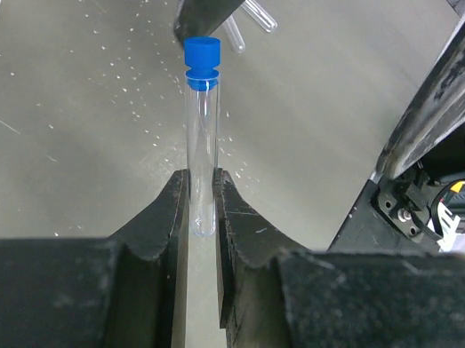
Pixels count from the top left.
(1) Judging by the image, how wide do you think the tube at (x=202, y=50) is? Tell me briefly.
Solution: The tube at (x=202, y=50): about 1.2 cm.
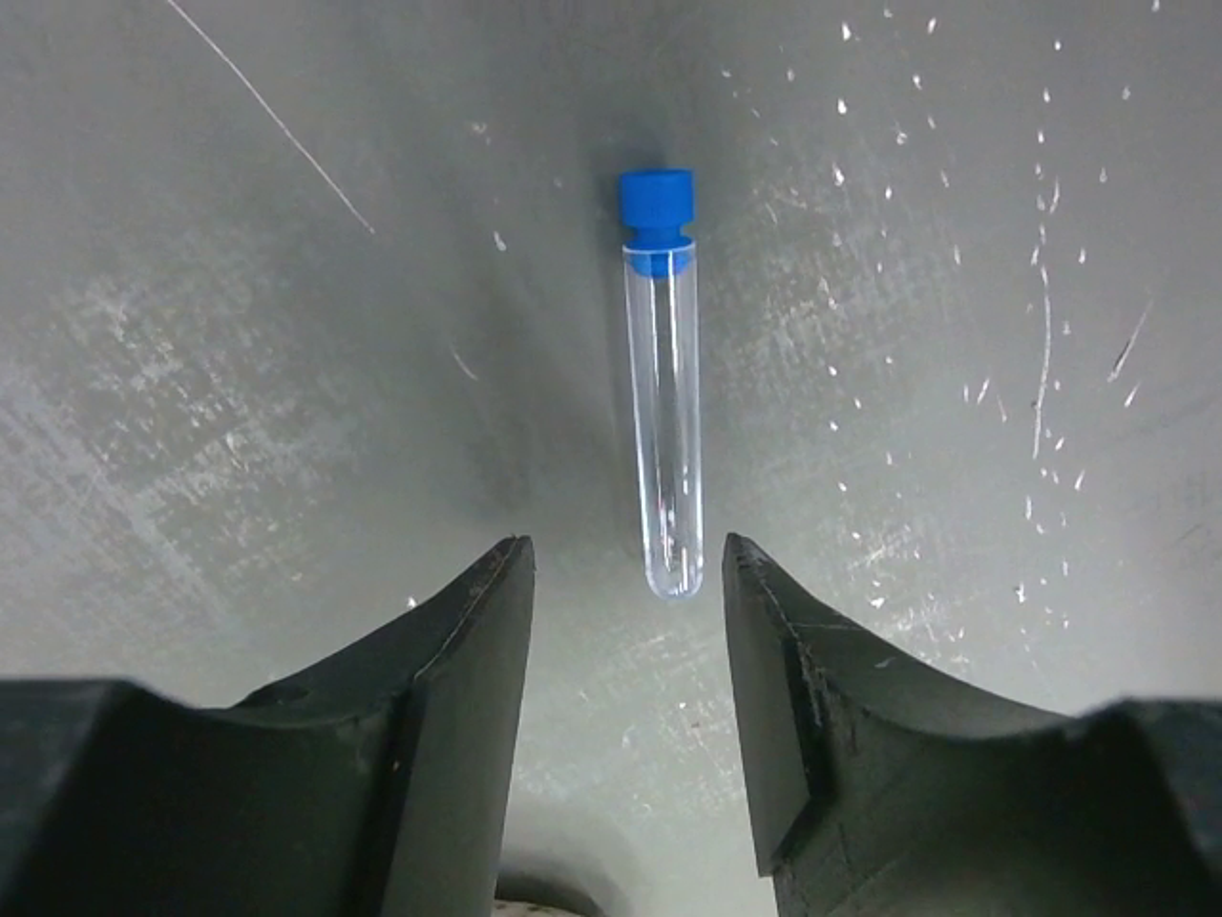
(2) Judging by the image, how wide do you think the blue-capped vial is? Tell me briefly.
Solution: The blue-capped vial: about 1.3 cm.
